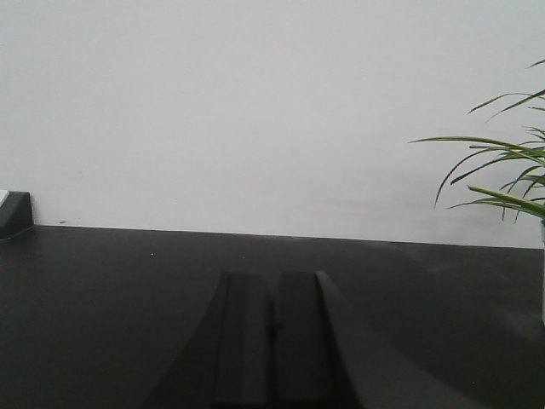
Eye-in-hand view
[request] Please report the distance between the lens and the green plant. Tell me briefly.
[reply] 20.0 inches.
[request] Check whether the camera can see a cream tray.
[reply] no
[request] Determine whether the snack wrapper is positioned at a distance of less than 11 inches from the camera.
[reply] I don't see a snack wrapper.
